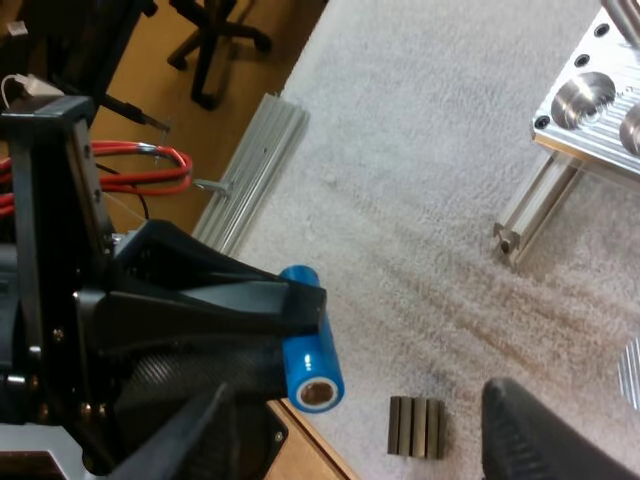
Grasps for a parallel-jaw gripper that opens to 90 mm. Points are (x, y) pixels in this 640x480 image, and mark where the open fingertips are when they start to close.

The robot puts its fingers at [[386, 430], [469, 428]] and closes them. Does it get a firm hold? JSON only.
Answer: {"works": true}

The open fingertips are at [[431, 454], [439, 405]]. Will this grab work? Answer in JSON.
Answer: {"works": false, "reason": "too_narrow"}

